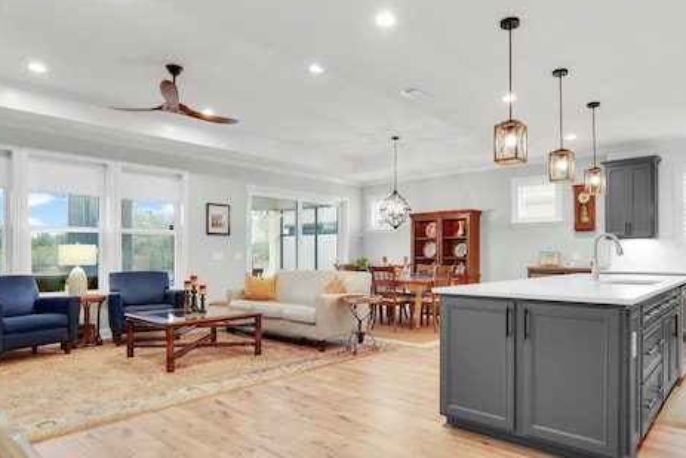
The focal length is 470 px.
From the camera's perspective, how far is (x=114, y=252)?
263 inches

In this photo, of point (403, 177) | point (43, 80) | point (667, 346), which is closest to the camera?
point (667, 346)

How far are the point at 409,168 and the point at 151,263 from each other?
14.7 feet

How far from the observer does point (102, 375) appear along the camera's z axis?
14.5ft

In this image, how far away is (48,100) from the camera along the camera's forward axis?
5660 millimetres

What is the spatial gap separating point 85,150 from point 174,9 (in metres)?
3.54

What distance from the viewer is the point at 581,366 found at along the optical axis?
2.37 meters

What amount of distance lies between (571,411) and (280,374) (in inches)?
105

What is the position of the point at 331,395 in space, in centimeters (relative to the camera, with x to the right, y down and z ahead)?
(-9, 132, 371)

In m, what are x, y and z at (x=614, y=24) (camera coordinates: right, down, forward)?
(1.84, -1.39, 3.13)

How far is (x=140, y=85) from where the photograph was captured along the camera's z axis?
5265 mm

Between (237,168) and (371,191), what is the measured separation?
3.07m

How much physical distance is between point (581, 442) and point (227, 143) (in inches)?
246

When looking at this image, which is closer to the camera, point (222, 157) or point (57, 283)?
point (57, 283)

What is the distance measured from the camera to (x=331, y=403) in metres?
3.49

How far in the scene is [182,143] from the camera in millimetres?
6839

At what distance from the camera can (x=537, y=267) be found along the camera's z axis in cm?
686

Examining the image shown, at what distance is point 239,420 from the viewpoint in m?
3.20

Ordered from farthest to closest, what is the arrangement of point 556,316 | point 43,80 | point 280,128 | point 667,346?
point 280,128 → point 43,80 → point 667,346 → point 556,316

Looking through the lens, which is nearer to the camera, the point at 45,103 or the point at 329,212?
the point at 45,103

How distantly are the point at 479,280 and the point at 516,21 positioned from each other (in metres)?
5.53

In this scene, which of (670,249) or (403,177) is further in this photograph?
(403,177)

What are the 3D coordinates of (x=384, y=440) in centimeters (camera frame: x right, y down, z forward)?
(25, 128, 278)
